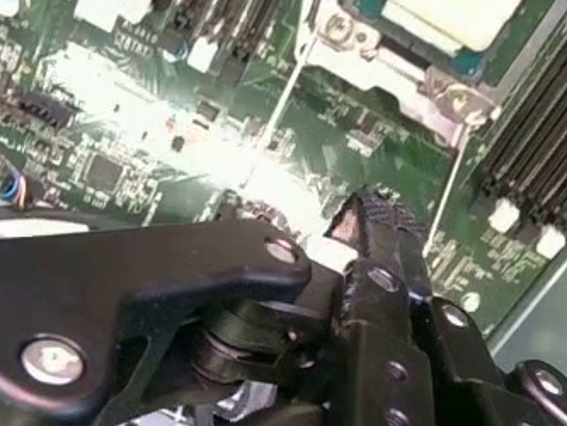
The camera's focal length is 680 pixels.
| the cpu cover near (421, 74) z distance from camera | 225 mm |
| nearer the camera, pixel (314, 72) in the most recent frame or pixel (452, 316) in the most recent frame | Pixel (452, 316) in the most recent frame |
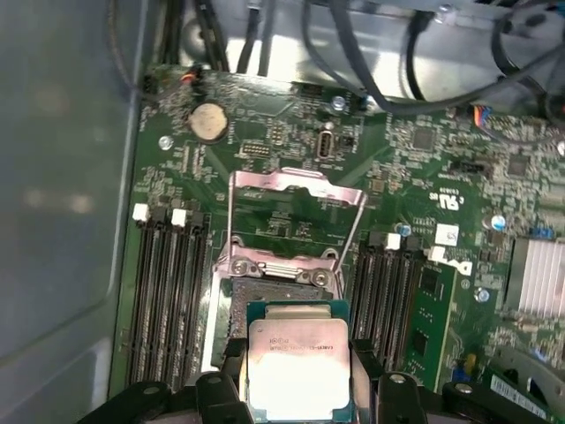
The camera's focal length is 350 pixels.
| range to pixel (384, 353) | 203 mm |
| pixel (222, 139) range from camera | 200 mm |
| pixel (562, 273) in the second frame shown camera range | 199 mm |
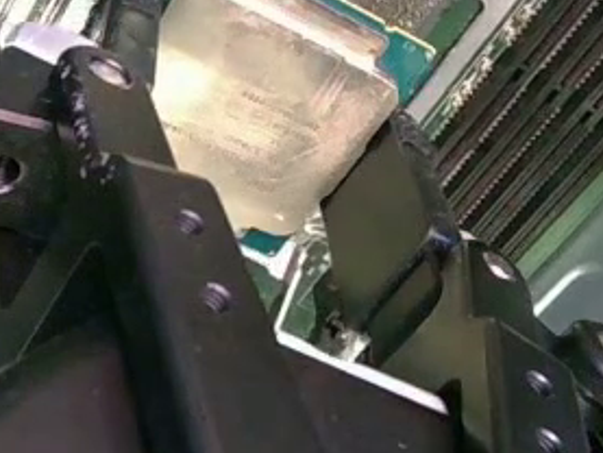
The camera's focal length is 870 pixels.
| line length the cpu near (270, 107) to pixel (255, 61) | 9 mm |
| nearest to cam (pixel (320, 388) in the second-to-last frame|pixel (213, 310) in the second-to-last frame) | Pixel (320, 388) in the second-to-last frame |
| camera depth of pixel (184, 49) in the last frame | 134 mm |
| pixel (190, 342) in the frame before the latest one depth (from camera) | 203 mm |
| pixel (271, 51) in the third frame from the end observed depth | 232 mm |
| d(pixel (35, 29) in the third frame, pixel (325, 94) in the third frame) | 48 mm |
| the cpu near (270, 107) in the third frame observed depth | 143 mm |
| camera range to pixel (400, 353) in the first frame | 96 mm |
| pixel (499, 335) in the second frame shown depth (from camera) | 207 mm |
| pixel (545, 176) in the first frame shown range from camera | 237 mm |
